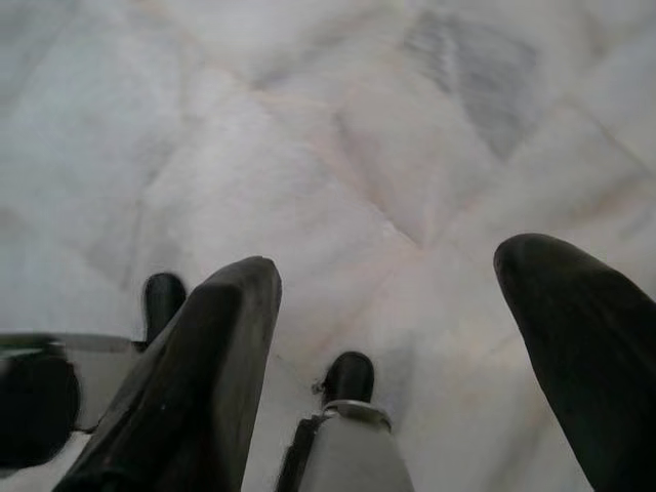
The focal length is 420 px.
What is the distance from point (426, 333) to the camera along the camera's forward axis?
0.64 meters

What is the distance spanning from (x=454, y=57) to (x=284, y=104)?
0.897ft

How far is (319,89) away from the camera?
64.7 cm

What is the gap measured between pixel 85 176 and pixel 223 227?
0.806ft

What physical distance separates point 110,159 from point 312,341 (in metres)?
0.44

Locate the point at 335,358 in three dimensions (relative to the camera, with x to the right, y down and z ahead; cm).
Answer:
(1.5, 18.3, 64.7)

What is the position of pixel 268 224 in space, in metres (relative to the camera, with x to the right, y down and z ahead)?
(-0.092, -0.026, 0.656)

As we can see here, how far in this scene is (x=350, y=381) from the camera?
61.1cm

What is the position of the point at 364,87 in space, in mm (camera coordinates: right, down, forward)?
(60, -239, 644)

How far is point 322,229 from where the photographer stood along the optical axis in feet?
2.13

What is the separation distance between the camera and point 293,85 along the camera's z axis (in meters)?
0.65

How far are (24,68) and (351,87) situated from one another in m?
0.54

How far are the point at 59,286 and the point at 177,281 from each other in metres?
0.21

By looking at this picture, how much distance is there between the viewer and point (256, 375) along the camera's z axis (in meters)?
0.09

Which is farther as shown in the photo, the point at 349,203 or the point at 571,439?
the point at 349,203

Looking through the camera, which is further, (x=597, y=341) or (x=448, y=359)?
(x=448, y=359)

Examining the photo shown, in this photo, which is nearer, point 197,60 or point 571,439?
point 571,439

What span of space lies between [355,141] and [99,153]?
0.41 meters

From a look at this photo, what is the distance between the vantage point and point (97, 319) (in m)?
0.68

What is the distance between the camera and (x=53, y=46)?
68.0 cm

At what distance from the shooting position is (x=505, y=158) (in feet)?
2.09
